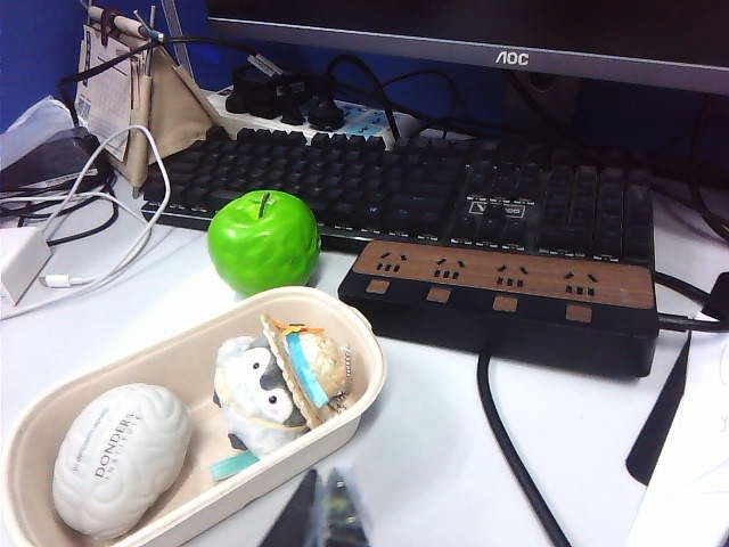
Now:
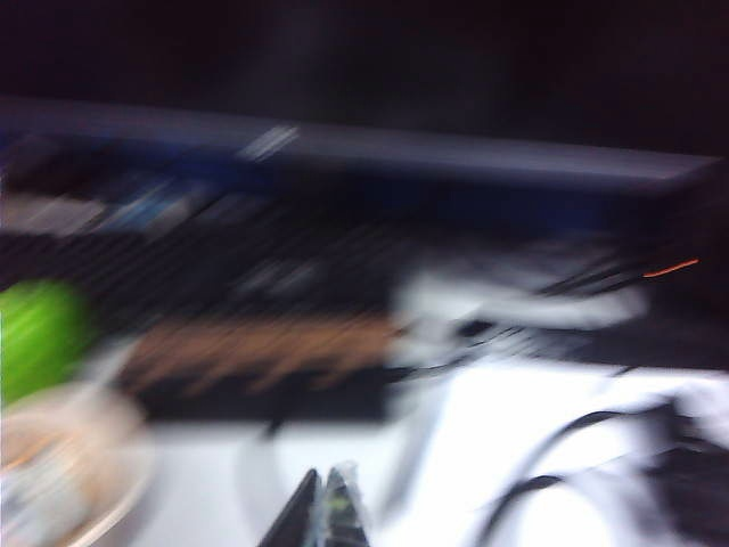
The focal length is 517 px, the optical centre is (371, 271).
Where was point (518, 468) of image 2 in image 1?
out of view
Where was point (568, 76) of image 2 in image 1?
out of view
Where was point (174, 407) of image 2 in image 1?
[394, 323]
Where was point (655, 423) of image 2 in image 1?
out of view
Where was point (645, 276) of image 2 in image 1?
out of view
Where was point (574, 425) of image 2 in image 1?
out of view
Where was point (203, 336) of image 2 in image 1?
[421, 259]
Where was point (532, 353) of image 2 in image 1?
out of view
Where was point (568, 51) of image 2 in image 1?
out of view
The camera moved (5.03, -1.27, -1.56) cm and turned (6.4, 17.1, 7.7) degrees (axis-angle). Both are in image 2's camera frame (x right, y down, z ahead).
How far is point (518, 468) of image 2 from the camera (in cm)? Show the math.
Match in image 1: out of view, so can't triangulate
Depth by eye ≈ 32.3 cm
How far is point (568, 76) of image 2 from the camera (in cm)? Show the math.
Match in image 1: out of view, so can't triangulate
Depth by eye ≈ 34.4 cm
